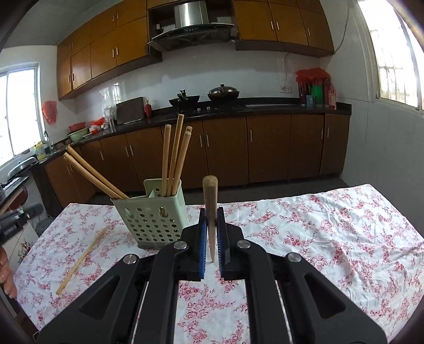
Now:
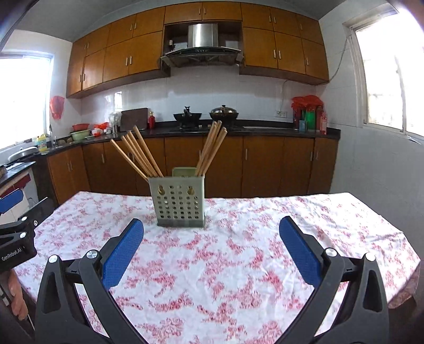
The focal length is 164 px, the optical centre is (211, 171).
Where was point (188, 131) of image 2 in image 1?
[185, 116]
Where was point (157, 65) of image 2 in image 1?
[145, 52]
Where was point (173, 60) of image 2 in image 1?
[162, 44]
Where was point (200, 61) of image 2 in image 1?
[191, 41]
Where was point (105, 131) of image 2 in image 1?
[102, 127]
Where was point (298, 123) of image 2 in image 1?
[305, 98]
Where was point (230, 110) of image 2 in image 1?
[229, 89]
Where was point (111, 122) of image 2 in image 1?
[107, 117]
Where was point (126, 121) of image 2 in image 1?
[122, 114]
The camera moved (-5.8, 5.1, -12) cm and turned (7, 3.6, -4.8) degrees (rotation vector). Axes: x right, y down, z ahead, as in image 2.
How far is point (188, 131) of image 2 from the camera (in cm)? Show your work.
Match in image 1: (185, 116)
Lens distortion: small
Without the rotation = (185, 116) rotated by (-7, -3.6, 4.8) degrees = (179, 135)
Disparity in x = 179 - 188 = -9 px, too small to triangulate
Depth ~ 150.6 cm
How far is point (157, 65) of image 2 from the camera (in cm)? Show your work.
Match in image 1: (145, 52)
Lens distortion: too large to triangulate
Depth ~ 143.4 cm
